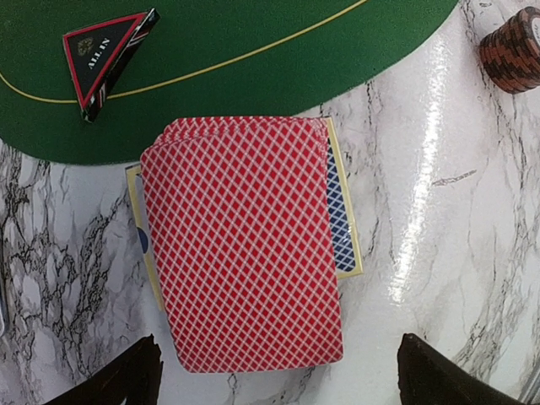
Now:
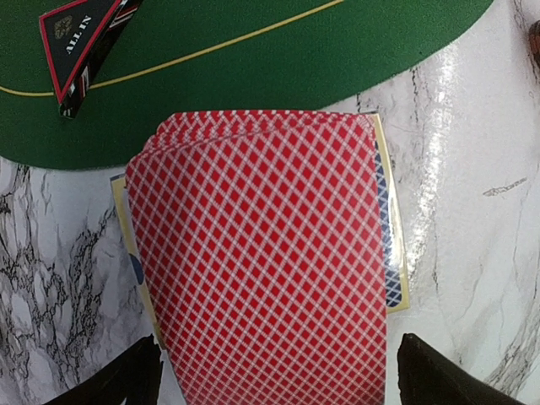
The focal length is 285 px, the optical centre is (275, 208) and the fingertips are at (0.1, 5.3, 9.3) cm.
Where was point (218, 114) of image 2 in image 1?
[210, 119]
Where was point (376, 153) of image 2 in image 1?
[328, 147]
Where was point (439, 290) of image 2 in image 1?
[396, 266]
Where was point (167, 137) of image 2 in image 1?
[172, 135]
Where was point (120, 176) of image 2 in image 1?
[133, 166]
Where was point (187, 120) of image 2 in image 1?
[187, 123]
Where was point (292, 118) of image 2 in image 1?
[263, 121]
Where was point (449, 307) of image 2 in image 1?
[408, 283]
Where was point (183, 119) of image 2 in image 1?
[184, 122]
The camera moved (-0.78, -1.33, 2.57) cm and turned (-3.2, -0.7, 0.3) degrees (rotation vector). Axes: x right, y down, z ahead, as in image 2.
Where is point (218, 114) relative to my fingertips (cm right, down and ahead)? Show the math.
In image 1: (210, 119)
Lens distortion: too large to triangulate
Depth ~ 7.9 cm
Right of the camera = (x - centre x) * depth / focal length = (218 - 275) * 7.9 / 285 = -1.6 cm
Down from the camera = (y - centre y) * depth / focal length = (114 - 208) * 7.9 / 285 = -2.6 cm
Offset = (right, down, depth) - fingertips = (-1.6, -2.6, 7.9) - (0.1, 5.3, 9.3) = (-1.7, -7.9, -1.4) cm
Would closing now pinch that exact spot? no
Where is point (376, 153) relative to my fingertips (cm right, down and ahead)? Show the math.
In image 1: (328, 147)
Lens distortion: too large to triangulate
Depth ~ 7.9 cm
Right of the camera ~ 3.0 cm
Down from the camera ~ -1.6 cm
Offset = (right, down, depth) - fingertips = (3.0, -1.6, 7.9) - (0.1, 5.3, 9.3) = (2.9, -6.9, -1.4) cm
Would closing now pinch that exact spot? no
